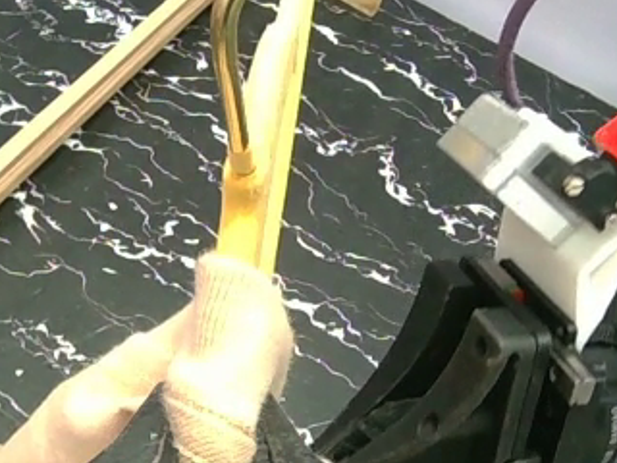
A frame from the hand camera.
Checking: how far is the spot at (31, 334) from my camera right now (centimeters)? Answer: 50.8
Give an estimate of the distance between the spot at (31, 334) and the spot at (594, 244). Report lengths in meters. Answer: 0.393
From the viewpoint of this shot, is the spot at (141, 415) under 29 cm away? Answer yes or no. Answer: Yes
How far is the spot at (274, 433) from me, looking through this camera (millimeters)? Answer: 112
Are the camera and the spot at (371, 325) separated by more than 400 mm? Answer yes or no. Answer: Yes
